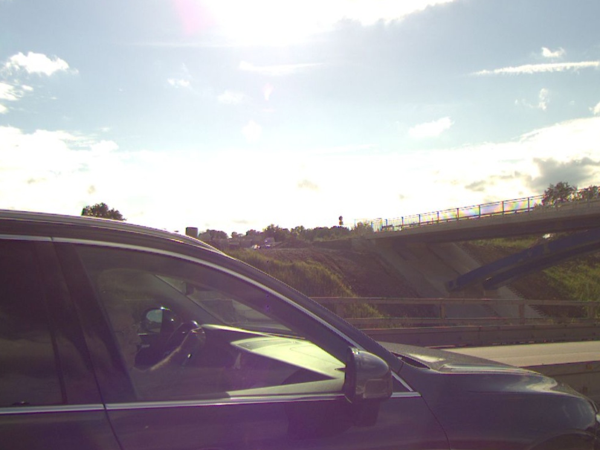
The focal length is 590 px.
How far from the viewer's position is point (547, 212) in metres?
46.8

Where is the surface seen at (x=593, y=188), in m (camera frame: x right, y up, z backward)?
(20.89, 2.39, -44.08)

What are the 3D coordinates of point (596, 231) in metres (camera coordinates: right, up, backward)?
(22.31, -0.60, -46.30)

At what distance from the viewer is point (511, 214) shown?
49.6m

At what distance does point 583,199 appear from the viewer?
44.6m

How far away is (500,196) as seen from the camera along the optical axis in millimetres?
50799

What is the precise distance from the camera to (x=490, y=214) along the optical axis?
5141 centimetres

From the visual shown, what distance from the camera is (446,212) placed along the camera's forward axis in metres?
56.0

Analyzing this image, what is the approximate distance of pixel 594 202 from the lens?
43.7 m

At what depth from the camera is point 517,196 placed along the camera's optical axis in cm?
4949

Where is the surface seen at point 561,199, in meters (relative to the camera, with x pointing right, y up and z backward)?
(20.76, 1.79, -49.09)

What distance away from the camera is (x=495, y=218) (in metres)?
51.1
